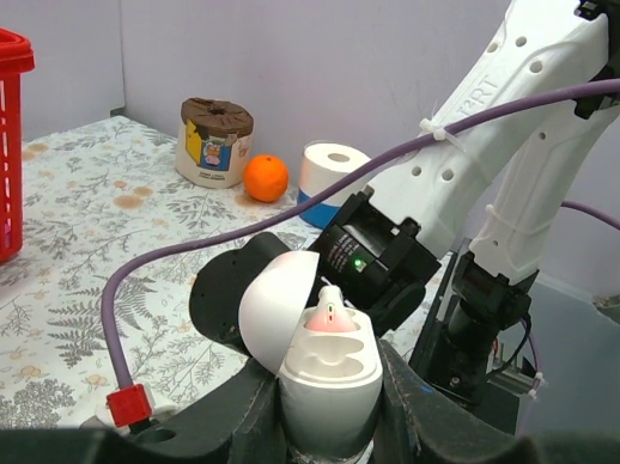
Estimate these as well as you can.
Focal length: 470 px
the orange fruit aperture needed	7.2 cm
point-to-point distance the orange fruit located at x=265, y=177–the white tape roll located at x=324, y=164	10.5 cm
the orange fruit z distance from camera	75.4 cm
